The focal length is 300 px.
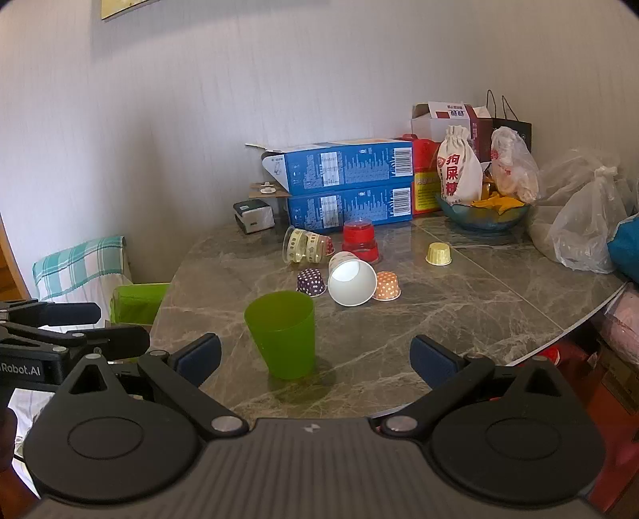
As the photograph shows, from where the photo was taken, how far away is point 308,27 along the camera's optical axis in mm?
702

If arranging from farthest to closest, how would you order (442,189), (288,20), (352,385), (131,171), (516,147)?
(131,171) > (288,20) > (442,189) > (516,147) > (352,385)

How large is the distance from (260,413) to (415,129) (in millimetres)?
940

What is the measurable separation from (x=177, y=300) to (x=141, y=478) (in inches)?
21.00

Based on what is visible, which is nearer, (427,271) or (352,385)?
(352,385)

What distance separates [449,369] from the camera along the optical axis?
9.4 centimetres

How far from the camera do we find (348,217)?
0.714 metres

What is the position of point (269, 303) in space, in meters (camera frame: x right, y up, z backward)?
(-0.053, -0.040, -0.330)

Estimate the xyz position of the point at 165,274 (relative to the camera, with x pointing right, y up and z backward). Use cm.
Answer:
(-52.5, -2.4, -94.3)

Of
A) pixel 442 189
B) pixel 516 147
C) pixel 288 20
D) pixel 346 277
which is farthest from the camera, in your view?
pixel 288 20

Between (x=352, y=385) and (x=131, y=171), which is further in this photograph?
(x=131, y=171)

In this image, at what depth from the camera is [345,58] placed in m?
0.766

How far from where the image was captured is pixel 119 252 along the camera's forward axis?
31.08 inches

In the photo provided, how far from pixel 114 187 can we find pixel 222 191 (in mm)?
377

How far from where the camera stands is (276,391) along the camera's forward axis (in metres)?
0.306

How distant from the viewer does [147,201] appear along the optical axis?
0.834 metres

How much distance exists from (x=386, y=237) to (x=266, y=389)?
17.67 inches

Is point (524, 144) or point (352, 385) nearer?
point (352, 385)

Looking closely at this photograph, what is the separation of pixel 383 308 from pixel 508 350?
0.187 meters

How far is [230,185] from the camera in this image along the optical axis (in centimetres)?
87.5

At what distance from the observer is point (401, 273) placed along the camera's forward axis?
50.0cm

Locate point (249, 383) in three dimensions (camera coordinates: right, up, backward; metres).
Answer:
(-0.079, -0.134, -0.320)

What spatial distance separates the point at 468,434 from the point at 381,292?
1.286 ft
